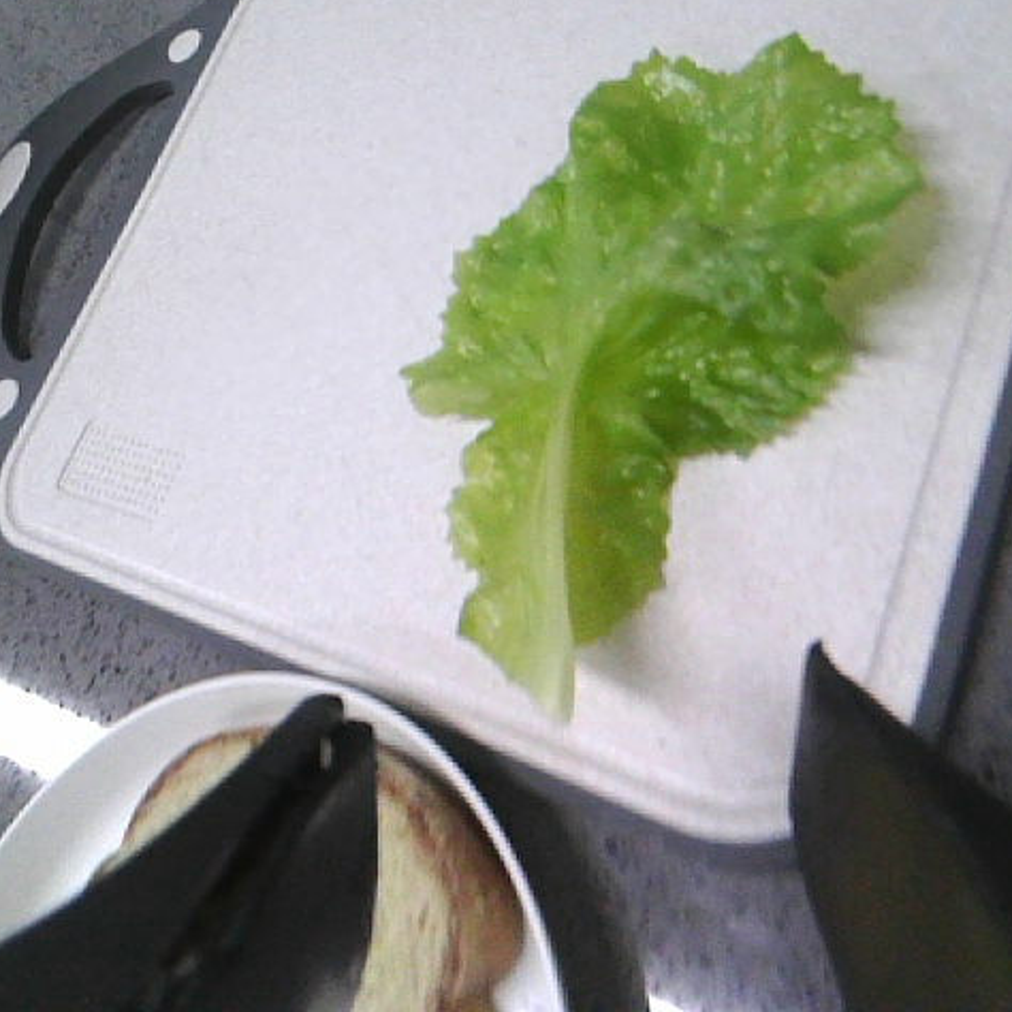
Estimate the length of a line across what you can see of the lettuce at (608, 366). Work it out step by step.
Actual size ≈ 14.1 cm
Edges: (459, 554), (842, 73)
Size in pixels = √((842 - 459)² + (554 - 73)²) = 615 px
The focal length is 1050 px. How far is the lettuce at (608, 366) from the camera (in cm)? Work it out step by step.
Distance = focal length · actual size / size in pixels = 1050 · 14.1 / 615 = 24.1 cm
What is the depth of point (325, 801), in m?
0.097
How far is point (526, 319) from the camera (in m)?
0.263
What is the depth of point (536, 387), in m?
0.249
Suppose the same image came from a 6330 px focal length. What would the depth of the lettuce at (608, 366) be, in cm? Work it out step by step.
Distance = focal length · actual size / size in pixels = 6330 · 14.1 / 615 = 145.1 cm
